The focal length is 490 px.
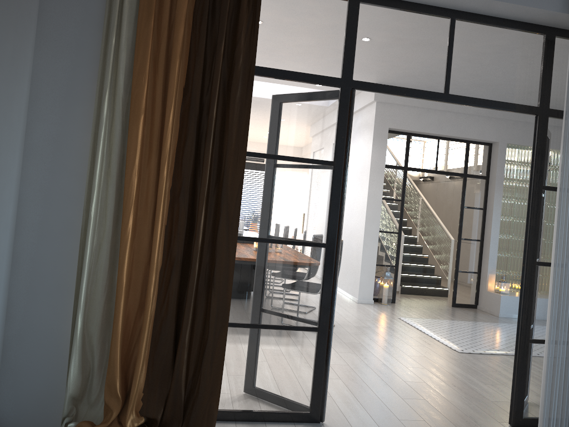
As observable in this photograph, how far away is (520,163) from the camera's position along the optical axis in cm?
804

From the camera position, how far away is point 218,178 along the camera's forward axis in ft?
8.61

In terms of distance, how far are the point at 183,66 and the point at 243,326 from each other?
155 centimetres

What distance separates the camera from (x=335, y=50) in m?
3.09

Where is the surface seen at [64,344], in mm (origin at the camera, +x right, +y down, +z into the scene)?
(-1160, 762, 2600)

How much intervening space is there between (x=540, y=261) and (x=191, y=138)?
2.45m

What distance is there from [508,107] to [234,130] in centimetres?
190

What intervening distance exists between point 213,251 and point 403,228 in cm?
861

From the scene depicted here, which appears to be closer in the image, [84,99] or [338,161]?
[84,99]

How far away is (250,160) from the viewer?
2.99 m

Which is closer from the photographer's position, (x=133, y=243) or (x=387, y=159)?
(x=133, y=243)

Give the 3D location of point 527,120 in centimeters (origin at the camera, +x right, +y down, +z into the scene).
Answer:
(389, -128, 789)

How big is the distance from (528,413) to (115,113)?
3234mm

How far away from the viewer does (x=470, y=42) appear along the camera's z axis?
3.25 meters

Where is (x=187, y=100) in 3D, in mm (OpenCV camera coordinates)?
(-518, -533, 2633)

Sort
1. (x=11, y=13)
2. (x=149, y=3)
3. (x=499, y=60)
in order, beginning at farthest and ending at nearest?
(x=499, y=60)
(x=149, y=3)
(x=11, y=13)

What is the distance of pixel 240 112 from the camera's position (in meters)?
2.62

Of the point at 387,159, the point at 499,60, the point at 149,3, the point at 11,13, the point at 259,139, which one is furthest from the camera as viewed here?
the point at 387,159

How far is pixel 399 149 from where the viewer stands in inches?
306

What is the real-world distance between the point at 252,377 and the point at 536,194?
2.22 metres

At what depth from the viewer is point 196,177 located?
2.65 metres

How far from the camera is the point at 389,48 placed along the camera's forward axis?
315 centimetres

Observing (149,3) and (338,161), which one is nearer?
(149,3)
